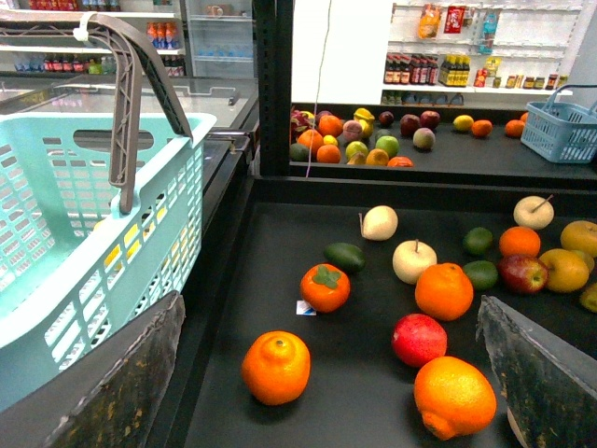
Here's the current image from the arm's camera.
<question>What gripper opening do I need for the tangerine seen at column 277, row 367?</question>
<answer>Somewhere near 8.9 centimetres.</answer>
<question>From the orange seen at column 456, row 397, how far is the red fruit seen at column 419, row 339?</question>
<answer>I'd say 10.0 centimetres.</answer>
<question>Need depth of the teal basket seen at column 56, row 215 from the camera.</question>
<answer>Looks like 51.0 centimetres.</answer>
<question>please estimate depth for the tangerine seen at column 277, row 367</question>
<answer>It's 46.5 centimetres away.</answer>
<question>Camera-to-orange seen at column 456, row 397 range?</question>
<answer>I'd say 43.3 centimetres.</answer>
